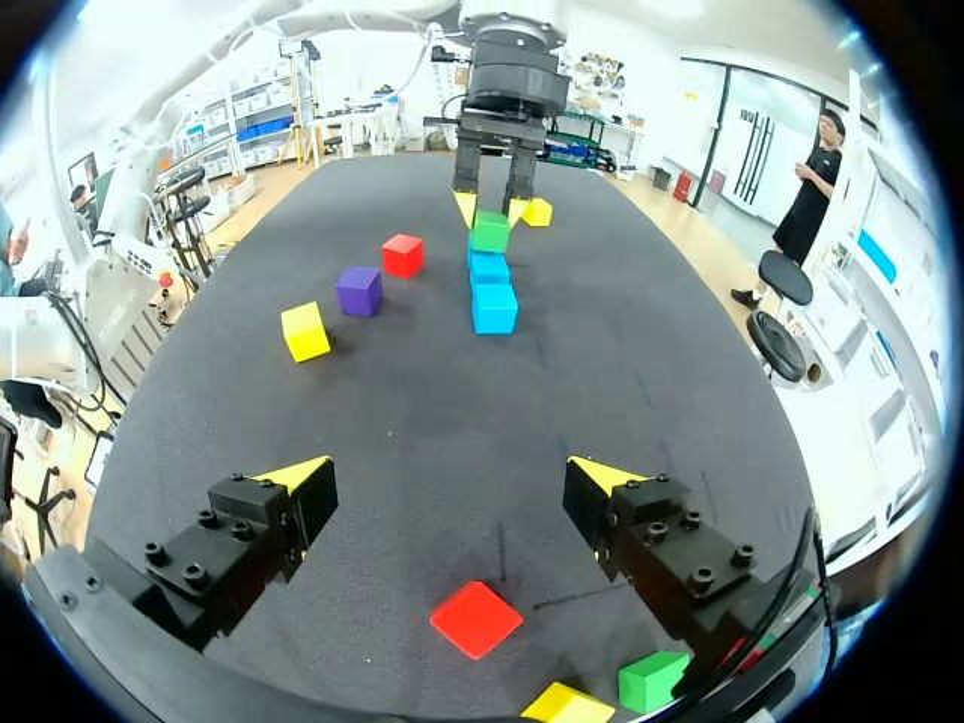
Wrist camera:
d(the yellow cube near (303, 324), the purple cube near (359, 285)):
2 inches
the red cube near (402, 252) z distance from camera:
11 inches
